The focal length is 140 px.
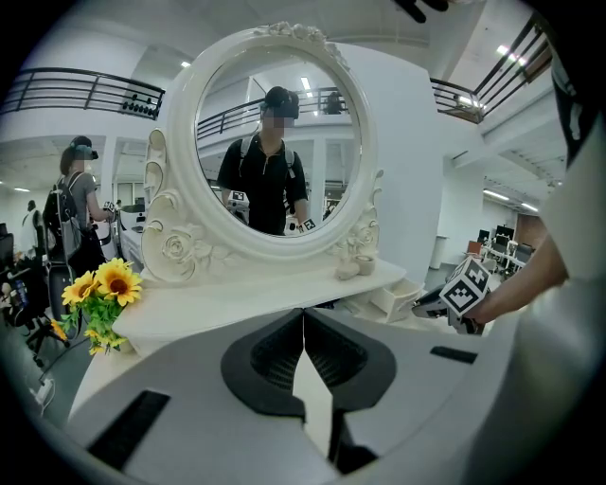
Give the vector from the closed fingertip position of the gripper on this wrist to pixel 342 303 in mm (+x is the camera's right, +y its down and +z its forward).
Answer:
(108, 130, 279)

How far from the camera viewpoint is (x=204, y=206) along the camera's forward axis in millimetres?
230

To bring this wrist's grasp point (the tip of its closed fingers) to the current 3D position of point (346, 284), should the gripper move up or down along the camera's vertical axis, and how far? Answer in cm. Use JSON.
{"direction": "down", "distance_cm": 5.5}

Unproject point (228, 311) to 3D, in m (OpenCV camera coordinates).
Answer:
(-0.130, 0.124, 0.221)

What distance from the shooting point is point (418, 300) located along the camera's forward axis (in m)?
0.307

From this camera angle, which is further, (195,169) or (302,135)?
(302,135)

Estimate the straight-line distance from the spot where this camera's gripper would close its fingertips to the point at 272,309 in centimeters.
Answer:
16.1

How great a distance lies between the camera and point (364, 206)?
0.411 metres

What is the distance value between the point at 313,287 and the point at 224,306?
7.47 inches

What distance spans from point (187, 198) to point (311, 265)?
0.327 meters

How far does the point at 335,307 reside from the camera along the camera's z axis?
1.224 feet

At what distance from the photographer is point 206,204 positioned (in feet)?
0.761

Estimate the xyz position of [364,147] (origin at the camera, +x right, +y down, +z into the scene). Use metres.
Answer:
(0.196, -0.299, 0.389)

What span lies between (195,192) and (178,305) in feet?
0.697

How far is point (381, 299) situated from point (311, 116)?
10.570 feet

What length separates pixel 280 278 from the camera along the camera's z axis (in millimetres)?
342

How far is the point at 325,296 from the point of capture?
11.33 inches

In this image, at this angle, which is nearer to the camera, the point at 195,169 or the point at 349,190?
the point at 195,169

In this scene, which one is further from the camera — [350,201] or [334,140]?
[334,140]

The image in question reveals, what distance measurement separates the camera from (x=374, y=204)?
437 millimetres

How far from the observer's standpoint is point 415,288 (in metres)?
0.371

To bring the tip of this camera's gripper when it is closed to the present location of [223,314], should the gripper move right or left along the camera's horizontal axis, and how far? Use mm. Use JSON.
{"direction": "left", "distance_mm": 143}

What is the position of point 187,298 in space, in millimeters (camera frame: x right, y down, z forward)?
(-226, 115, 226)

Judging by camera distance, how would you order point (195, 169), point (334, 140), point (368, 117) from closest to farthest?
1. point (195, 169)
2. point (368, 117)
3. point (334, 140)

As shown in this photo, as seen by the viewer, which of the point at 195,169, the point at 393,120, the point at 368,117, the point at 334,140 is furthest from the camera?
the point at 334,140

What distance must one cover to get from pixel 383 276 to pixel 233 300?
0.393 meters

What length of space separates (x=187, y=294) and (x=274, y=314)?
266mm
